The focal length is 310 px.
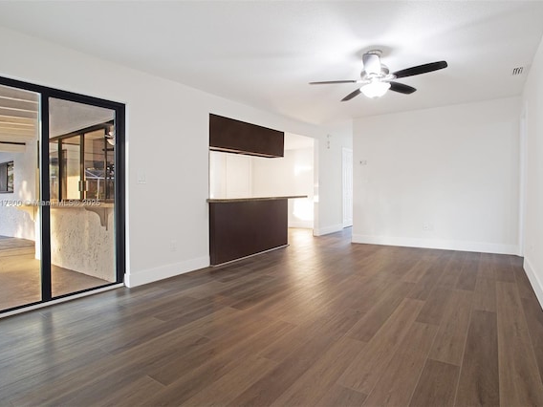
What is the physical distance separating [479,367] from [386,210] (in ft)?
14.4

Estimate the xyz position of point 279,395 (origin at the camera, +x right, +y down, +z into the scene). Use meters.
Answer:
(0.04, 1.00, 1.64)

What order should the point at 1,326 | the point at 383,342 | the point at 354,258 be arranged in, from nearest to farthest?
1. the point at 383,342
2. the point at 1,326
3. the point at 354,258

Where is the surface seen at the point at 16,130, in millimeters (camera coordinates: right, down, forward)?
(-2372, -683, 3023)

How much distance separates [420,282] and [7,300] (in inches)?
163

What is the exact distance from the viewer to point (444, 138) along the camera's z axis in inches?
212

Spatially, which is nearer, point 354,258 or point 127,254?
point 127,254

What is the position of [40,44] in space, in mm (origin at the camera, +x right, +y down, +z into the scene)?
(-2079, -1437, 2916)

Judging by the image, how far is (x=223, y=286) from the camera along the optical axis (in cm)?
357

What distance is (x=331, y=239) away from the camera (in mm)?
6734

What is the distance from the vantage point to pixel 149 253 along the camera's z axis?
12.5ft

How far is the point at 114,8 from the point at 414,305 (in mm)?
3517

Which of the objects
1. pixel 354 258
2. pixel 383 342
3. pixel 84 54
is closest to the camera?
pixel 383 342

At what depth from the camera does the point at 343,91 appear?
4.42 m

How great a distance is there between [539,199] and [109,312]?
4.22m

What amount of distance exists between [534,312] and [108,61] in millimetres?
4736

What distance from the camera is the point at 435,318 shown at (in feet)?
8.33

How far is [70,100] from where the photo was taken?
322 cm

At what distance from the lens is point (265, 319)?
2616mm

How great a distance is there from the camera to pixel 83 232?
3601 mm

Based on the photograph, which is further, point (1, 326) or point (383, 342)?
point (1, 326)

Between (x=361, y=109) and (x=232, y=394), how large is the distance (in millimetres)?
5033
